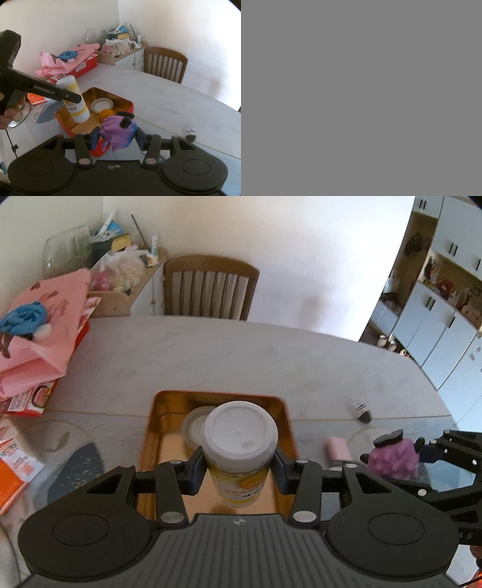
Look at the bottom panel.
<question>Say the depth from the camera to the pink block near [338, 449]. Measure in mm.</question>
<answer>325</answer>
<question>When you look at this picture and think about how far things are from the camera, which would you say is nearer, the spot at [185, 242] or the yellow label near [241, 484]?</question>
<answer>yellow label near [241, 484]</answer>
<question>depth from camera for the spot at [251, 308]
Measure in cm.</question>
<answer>119.3</answer>
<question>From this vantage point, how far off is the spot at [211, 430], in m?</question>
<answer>0.120</answer>
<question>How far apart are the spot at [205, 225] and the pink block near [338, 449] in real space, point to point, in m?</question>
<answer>1.058</answer>
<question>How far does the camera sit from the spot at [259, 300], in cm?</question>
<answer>116.2</answer>
